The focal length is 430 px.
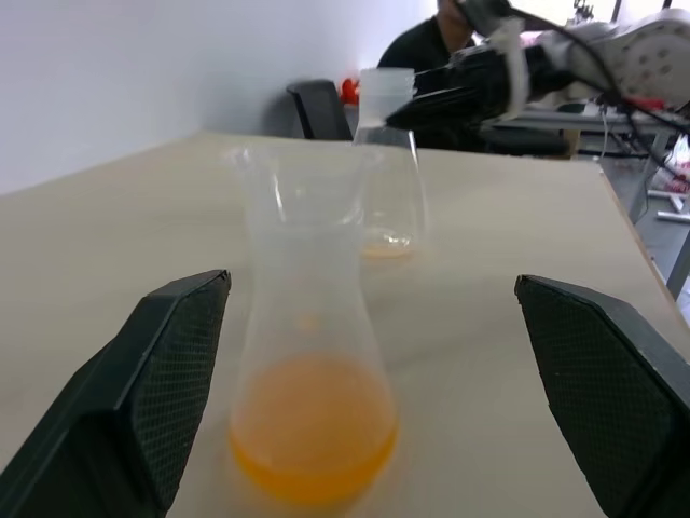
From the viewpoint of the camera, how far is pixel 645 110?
324mm

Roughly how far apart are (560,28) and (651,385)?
34.6 centimetres

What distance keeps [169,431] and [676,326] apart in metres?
0.358

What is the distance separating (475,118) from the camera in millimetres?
324

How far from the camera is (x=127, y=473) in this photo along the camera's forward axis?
61 mm

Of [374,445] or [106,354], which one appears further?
[374,445]

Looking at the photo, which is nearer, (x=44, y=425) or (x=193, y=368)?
(x=44, y=425)

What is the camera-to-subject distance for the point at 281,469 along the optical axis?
0.188 m

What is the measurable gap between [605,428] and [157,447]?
70mm

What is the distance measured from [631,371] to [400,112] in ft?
0.957

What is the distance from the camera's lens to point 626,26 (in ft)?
1.000

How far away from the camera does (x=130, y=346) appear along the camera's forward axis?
63 millimetres

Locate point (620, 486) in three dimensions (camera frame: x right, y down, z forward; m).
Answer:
(0.042, 0.035, 0.064)

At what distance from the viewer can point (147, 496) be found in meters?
0.064

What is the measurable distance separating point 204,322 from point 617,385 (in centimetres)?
7.3

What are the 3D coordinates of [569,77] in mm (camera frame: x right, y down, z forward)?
(174, -142, 325)

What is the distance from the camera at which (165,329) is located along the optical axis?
67 mm

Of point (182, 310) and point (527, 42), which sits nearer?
point (182, 310)

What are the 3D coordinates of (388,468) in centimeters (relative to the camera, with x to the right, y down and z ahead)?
(2.0, 9.6, 19.5)

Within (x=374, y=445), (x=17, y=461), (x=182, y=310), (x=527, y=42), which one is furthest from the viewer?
(x=527, y=42)

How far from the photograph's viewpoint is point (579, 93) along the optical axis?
332mm

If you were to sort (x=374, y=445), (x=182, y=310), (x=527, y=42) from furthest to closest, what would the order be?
(x=527, y=42), (x=374, y=445), (x=182, y=310)

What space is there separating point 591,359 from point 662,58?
33.6 centimetres
